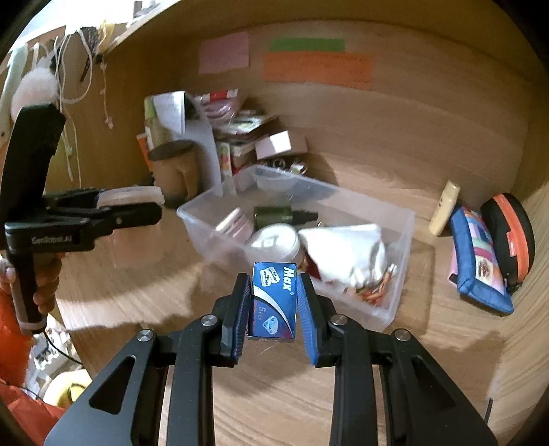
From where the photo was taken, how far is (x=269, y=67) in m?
0.326

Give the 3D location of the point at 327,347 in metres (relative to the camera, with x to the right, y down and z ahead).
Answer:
(0.020, 0.043, 0.066)

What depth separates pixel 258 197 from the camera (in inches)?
15.17

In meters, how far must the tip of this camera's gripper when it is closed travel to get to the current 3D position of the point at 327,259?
0.104

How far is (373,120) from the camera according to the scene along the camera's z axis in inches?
11.81

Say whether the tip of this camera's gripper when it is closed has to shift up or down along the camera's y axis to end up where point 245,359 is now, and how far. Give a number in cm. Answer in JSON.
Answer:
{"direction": "down", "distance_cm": 9.2}

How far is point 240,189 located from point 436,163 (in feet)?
1.141

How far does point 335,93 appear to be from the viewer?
30.4 cm

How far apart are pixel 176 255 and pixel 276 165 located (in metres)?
0.227

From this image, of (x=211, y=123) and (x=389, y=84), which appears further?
(x=211, y=123)

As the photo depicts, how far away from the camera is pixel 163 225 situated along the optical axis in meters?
0.348

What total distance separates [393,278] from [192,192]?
0.320 metres

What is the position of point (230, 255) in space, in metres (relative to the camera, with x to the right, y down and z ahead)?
(-0.045, 0.030, 0.226)

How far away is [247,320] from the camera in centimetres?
10.2

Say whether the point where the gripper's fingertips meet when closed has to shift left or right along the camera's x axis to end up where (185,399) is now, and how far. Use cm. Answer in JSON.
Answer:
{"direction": "left", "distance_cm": 2.4}

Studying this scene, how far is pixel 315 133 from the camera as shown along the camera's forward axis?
14.54 inches

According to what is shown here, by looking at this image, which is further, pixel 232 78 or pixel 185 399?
pixel 232 78

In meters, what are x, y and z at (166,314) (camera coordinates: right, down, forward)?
(-0.124, 0.102, 0.215)

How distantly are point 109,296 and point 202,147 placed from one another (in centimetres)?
29.9

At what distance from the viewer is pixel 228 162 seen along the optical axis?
1.197ft

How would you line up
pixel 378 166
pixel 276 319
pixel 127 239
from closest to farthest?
pixel 276 319
pixel 127 239
pixel 378 166

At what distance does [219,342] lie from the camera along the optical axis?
0.070m

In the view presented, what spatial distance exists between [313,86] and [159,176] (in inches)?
12.64

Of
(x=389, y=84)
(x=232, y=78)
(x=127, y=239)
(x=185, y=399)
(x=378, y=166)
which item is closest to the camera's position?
(x=185, y=399)

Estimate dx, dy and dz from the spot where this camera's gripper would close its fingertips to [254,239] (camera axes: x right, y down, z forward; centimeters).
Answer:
(-2.2, -2.3, 13.2)

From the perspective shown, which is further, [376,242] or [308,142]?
[308,142]

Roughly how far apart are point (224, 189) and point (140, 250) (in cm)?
17.3
